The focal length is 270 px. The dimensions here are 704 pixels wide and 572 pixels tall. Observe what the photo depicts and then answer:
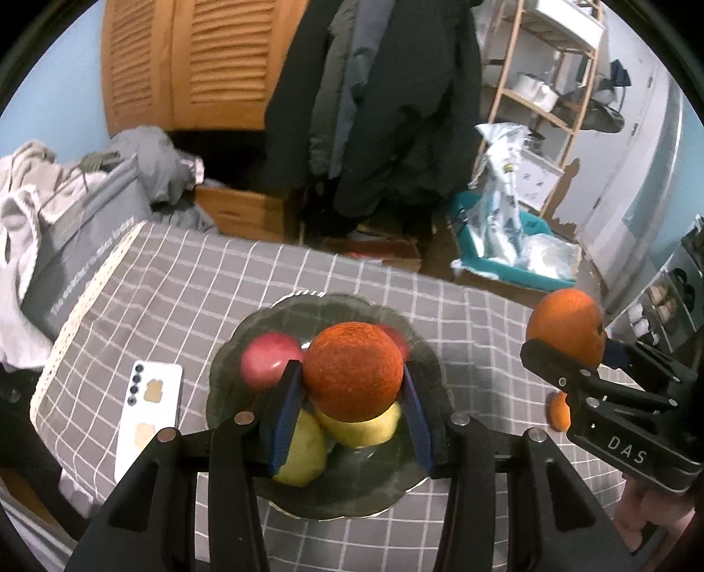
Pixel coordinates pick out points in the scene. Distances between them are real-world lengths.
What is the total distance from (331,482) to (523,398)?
10.82 inches

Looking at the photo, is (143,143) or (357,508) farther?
(143,143)

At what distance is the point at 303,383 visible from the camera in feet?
0.35

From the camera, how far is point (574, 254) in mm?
482

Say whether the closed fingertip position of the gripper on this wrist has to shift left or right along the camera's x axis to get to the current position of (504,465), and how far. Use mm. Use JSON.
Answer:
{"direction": "right", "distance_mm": 45}

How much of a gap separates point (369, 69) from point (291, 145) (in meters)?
0.23

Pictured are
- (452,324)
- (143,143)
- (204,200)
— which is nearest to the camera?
(452,324)

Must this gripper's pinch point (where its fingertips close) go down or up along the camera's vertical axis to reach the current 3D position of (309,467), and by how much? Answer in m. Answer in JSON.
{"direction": "down", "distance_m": 0.108}

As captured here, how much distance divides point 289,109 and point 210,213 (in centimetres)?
48.7

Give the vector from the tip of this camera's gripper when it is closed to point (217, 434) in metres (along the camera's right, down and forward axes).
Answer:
(-0.038, 0.004, -0.068)

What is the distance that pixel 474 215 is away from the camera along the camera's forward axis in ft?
1.99

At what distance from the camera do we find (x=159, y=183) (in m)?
0.51

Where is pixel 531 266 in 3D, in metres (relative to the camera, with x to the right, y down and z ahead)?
(0.439, -0.073, 0.547)

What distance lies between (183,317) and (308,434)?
0.753 feet

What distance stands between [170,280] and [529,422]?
54.5 cm

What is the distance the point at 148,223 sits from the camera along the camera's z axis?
0.36m

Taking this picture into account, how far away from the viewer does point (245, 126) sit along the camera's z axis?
55.2 centimetres

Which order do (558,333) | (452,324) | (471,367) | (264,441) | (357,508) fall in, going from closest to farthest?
(264,441) → (558,333) → (357,508) → (471,367) → (452,324)

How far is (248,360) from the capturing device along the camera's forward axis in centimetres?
23.5

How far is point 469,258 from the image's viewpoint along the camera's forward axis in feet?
1.72

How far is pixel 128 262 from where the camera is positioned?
0.32 metres

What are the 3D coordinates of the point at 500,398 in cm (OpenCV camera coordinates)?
(19.0, 12.9, 28.8)

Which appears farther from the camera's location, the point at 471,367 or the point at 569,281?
the point at 569,281

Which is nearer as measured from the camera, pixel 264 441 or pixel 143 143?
pixel 264 441

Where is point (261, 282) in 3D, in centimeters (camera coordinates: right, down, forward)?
(-12.2, -2.0, 35.6)

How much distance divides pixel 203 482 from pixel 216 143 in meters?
0.98

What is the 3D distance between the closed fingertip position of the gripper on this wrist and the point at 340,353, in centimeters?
3.2
